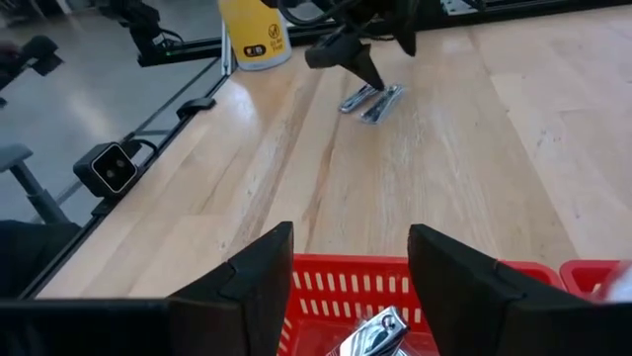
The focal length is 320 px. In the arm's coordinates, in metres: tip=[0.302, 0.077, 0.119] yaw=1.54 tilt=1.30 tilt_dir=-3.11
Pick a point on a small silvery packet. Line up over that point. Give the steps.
Small silvery packet: at (376, 339)
Going straight down, the gripper lands: below the picture
Offset right in the picture ≈ 0.002 m
Offset up in the picture ≈ 0.007 m
Picture right, in the arm's axes = (cos(yaw), sin(yaw)) = (cos(1.54), sin(1.54)) = (0.031, 1.000)
Picture up, in the arm's axes = (-sin(yaw), cos(yaw)) = (-1.000, 0.031)
Move = offset right × picture right + offset up × picture up = 0.002 × (0.031, 1.000) + 0.007 × (-1.000, 0.031) = (-0.007, 0.002) m
Goal = tip + move = (0.302, 0.077) + (-0.007, 0.002) = (0.295, 0.079) m
Distance to move = √((-0.007)² + 0.002²) = 0.007 m
Lined up already (within 0.02 m)? 0.007 < 0.02, so yes
